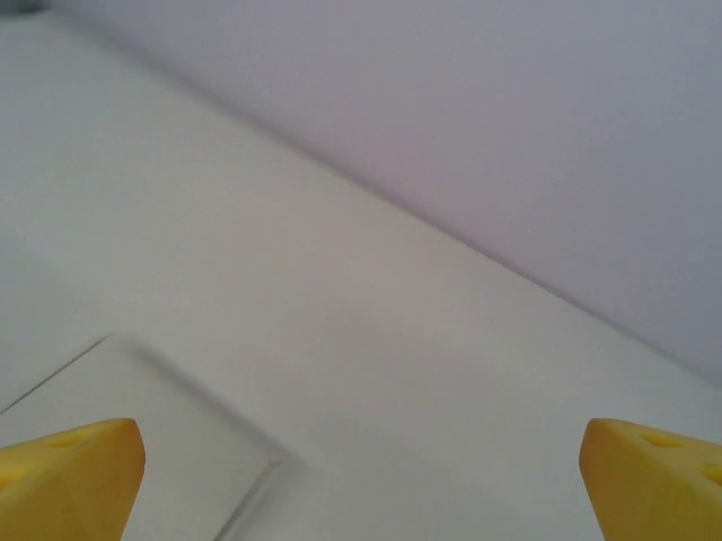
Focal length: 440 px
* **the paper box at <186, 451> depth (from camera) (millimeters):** 305
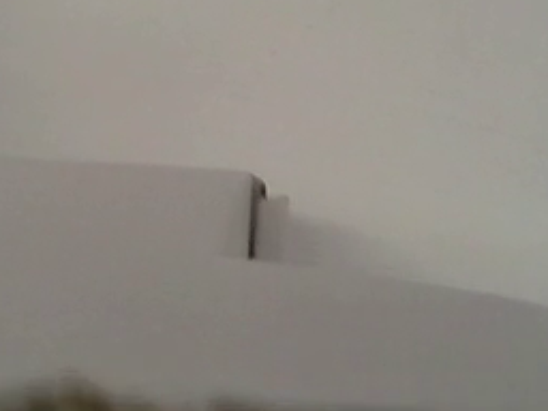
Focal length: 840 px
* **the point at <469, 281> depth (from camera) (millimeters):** 204
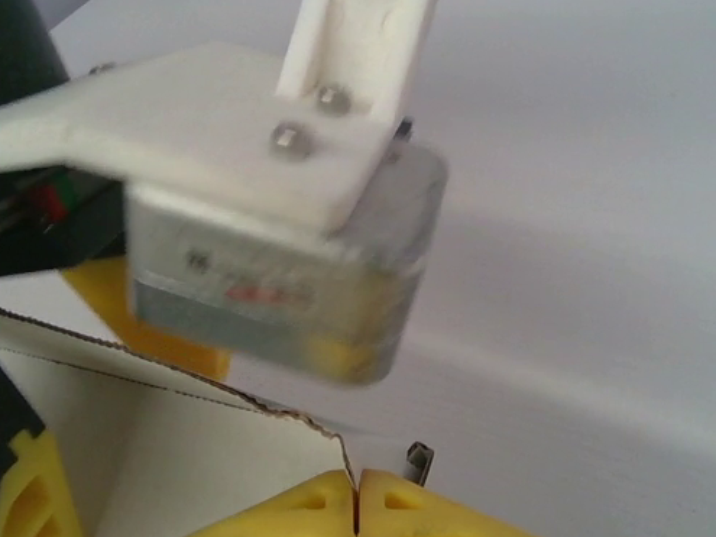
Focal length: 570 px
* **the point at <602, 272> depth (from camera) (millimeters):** 247
